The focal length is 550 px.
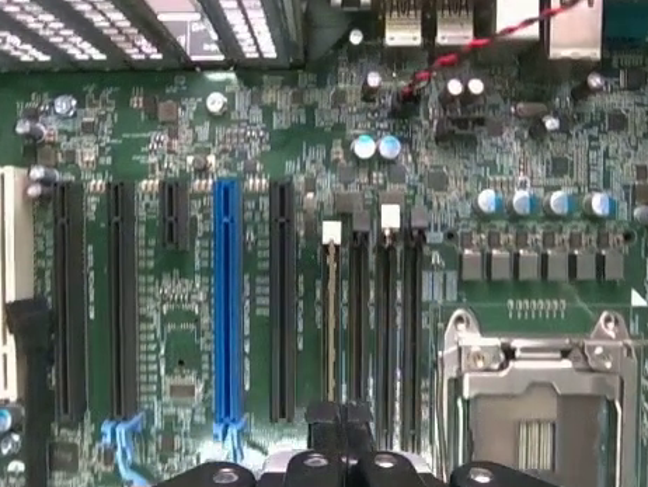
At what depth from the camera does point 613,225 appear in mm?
211

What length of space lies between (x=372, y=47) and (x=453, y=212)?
0.228ft

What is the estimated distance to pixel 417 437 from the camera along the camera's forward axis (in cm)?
21.1

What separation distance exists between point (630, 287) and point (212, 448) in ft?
0.57

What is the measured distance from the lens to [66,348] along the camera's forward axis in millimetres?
210

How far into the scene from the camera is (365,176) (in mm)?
211

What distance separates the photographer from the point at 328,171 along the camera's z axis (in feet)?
0.69

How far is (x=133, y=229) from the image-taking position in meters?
0.21

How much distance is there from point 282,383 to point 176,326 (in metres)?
0.05

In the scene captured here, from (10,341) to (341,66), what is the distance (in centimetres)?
16.1

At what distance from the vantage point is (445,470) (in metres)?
0.21

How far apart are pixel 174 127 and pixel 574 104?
0.502ft

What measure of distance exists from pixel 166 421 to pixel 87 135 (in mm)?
116

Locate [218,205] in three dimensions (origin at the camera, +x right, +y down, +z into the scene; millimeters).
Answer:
(-39, -14, 204)

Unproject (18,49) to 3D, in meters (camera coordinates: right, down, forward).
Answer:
(-0.106, -0.068, 0.189)

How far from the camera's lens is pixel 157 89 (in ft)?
0.70

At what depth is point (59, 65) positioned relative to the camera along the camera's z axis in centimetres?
20.6

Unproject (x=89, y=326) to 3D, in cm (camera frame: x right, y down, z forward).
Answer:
(-9.2, 3.2, 21.4)
